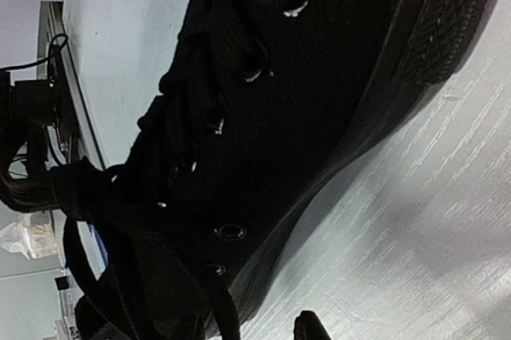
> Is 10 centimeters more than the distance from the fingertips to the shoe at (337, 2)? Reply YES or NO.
YES
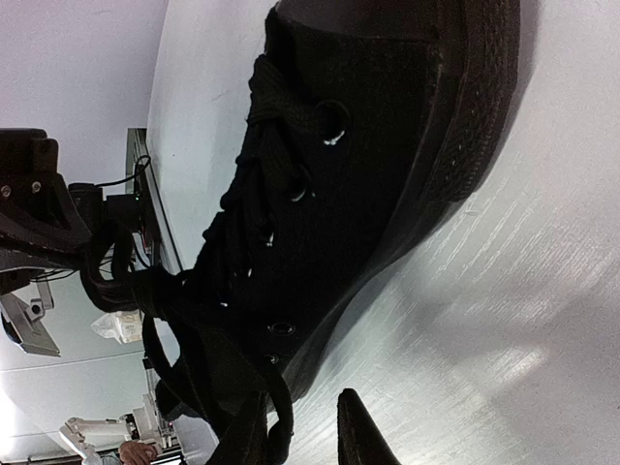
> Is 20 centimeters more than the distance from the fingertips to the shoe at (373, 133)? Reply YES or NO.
YES
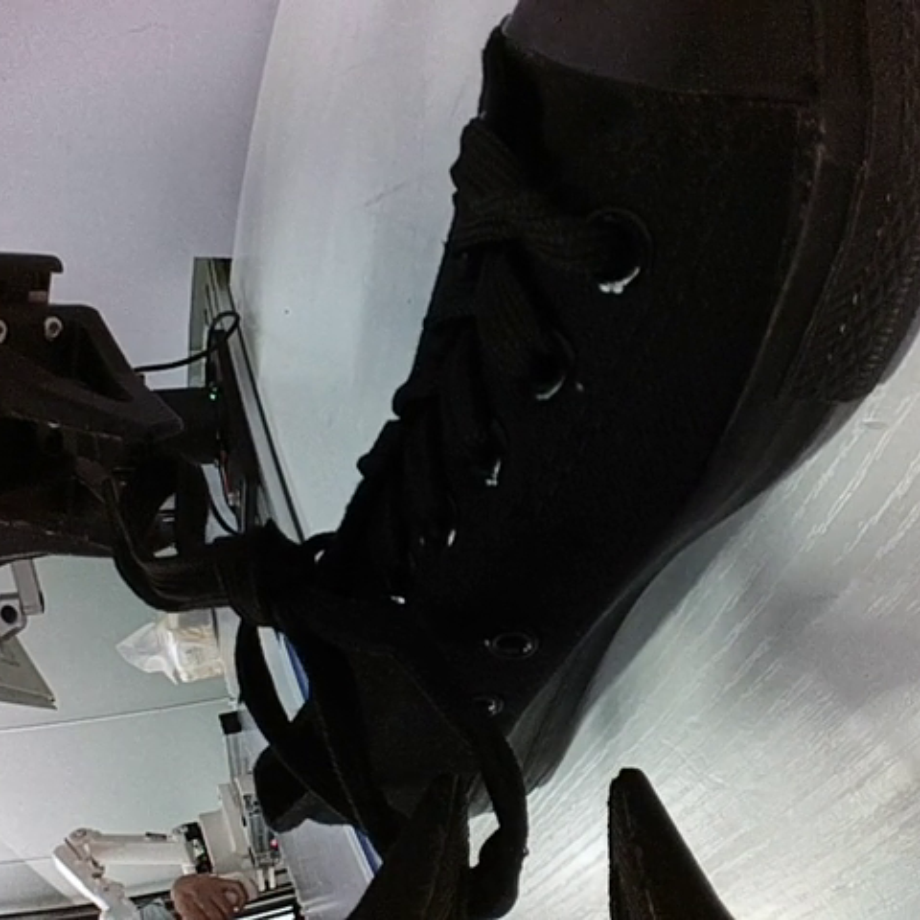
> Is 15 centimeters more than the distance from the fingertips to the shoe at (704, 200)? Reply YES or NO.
YES
